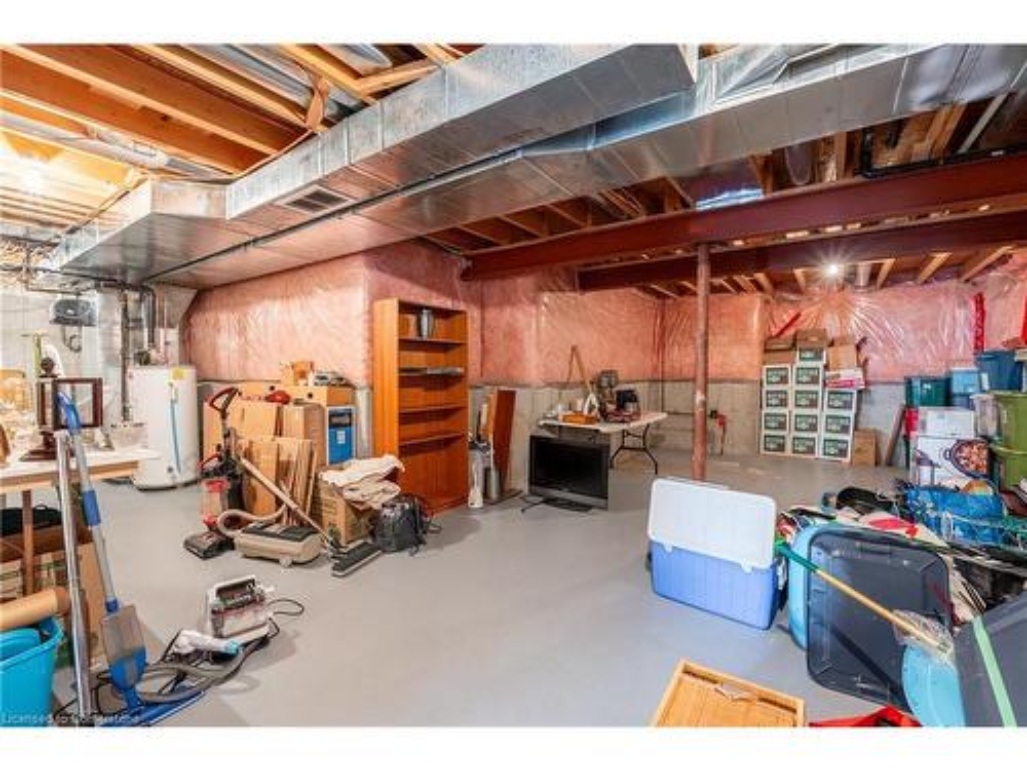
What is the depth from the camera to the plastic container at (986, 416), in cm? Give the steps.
Opposite edges: (982, 393), (990, 439)
True size across the view: about 38.4 cm
Apparent size = sqrt((990 - 982)^2 + (439 - 393)^2) = 47 px
Focal length: about 450 px
Distance = focal length * true size / apparent size = 450 * 38.4 / 47 = 367.7 cm
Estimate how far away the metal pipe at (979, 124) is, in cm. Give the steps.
Opposite edges: (1004, 93), (960, 154)
True size across the view: about 37.2 cm
Apparent size = sqrt((1004 - 960)^2 + (154 - 93)^2) = 75 px
Distance = focal length * true size / apparent size = 450 * 37.2 / 75 = 223.2 cm
